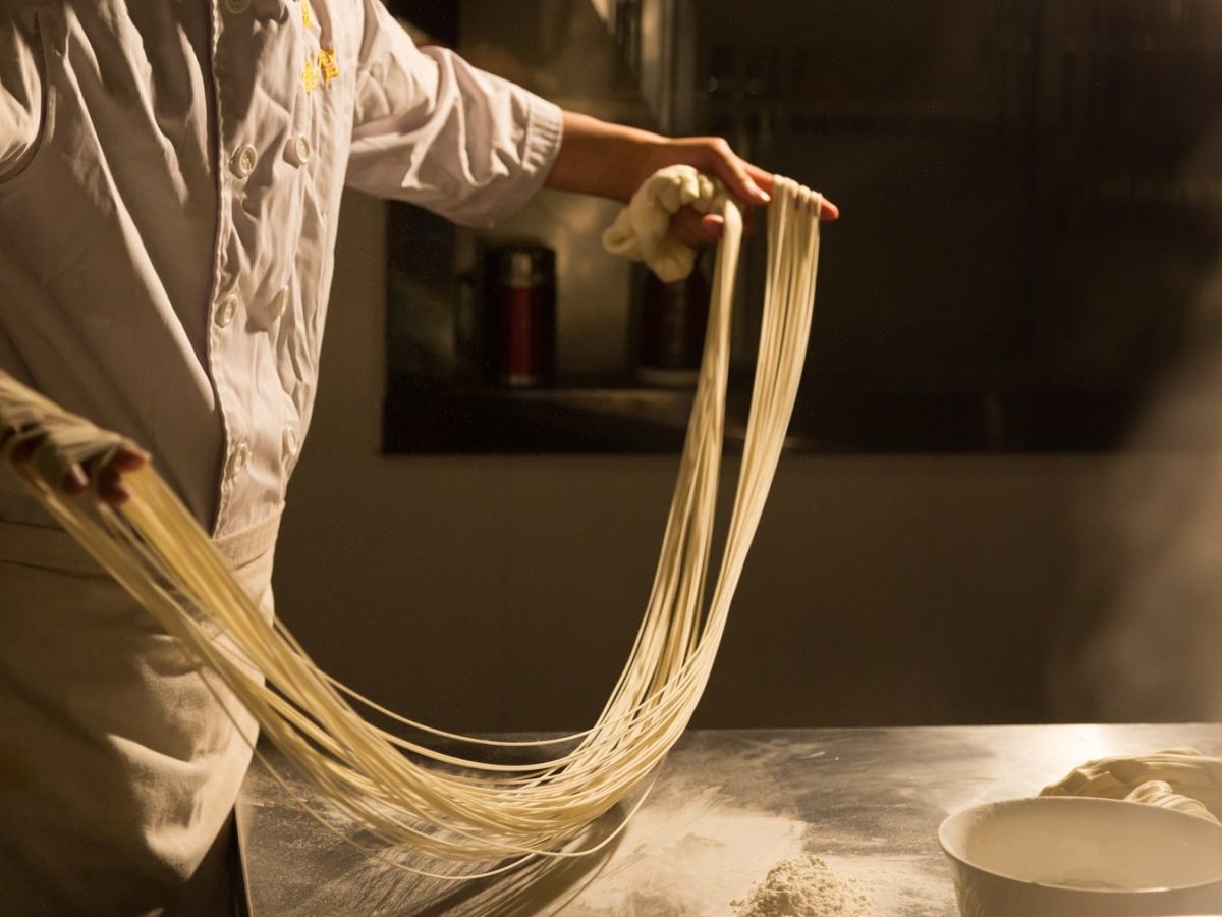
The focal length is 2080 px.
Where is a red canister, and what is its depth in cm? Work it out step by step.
Pixel: (521, 314)
Edges: (520, 245), (523, 385)
Size in pixels = sqrt((523 - 520)^2 + (385 - 245)^2) = 140 px
Actual size: about 19.0 cm
Distance from the camera = focal length * actual size / size in pixels = 2080 * 19.0 / 140 = 282.3 cm
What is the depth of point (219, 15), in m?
1.616
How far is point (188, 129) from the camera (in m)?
1.613
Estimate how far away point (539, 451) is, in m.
2.808
